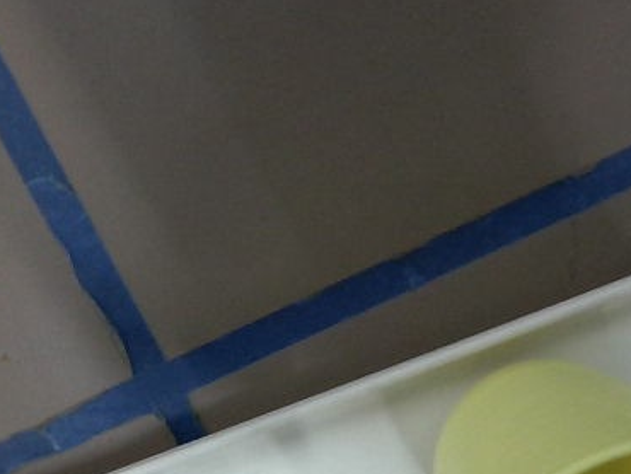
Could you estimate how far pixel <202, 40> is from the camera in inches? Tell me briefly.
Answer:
The camera is 7.6 in from pixel <202, 40>.
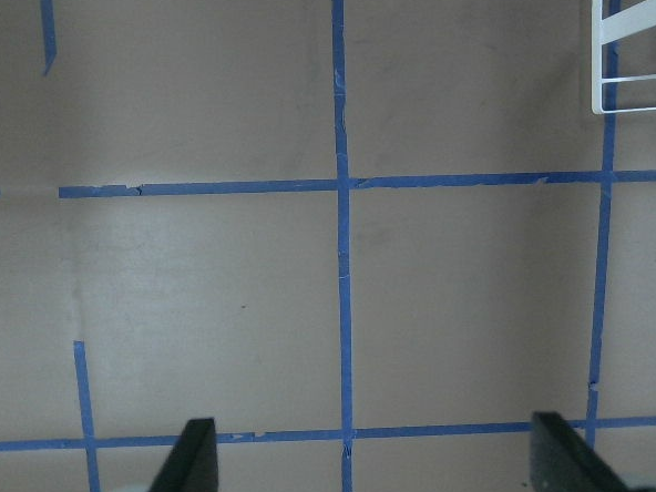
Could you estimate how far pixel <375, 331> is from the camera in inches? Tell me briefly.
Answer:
The camera is 19.0 in from pixel <375, 331>.
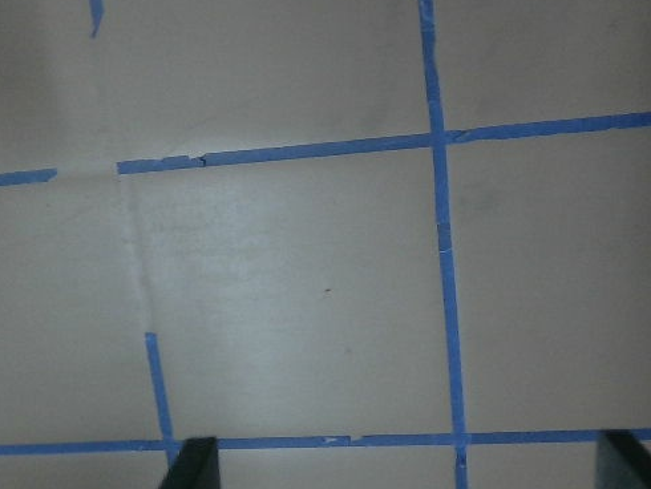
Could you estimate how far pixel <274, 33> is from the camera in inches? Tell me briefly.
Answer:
The camera is 17.6 in from pixel <274, 33>.
